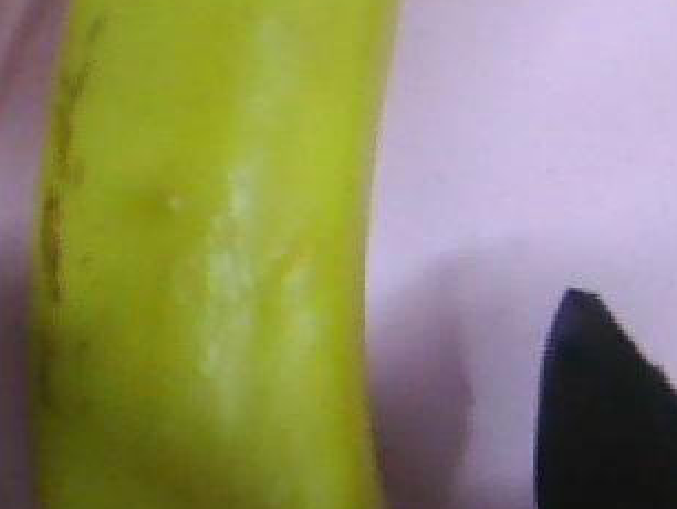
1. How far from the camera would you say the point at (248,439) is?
Around 10.5 centimeters
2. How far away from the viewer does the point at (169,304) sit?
Around 10.5 centimeters
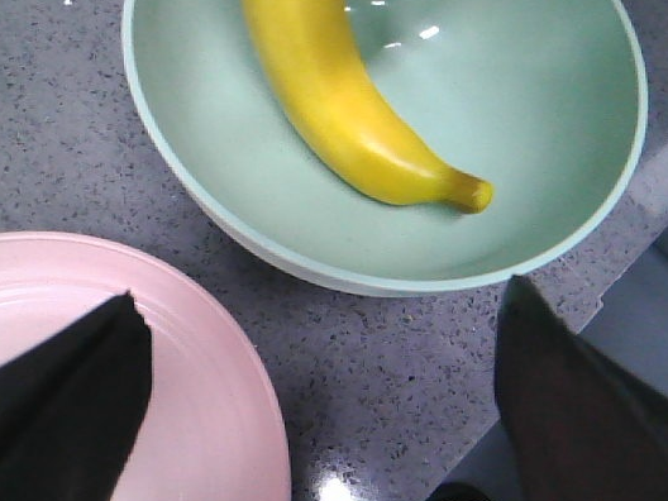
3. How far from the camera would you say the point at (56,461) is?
Around 8.5 centimeters
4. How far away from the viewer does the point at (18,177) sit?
Around 28.2 centimeters
